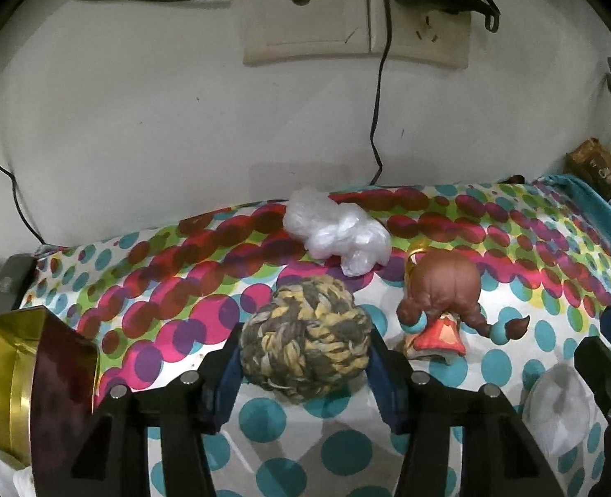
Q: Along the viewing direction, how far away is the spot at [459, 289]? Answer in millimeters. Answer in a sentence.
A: The spot at [459, 289] appears at a camera distance of 103 millimeters.
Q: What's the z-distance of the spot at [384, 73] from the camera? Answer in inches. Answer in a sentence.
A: The camera is separated from the spot at [384, 73] by 5.6 inches.
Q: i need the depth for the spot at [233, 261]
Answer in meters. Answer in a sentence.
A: In camera coordinates, the spot at [233, 261] has a depth of 0.170 meters.
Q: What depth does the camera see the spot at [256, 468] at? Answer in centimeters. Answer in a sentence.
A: Measured from the camera, the spot at [256, 468] is 8.5 centimeters away.
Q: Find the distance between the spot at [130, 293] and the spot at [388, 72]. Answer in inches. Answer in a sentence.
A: As the crow flies, the spot at [130, 293] to the spot at [388, 72] is 9.9 inches.
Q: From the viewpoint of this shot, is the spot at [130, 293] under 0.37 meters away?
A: Yes
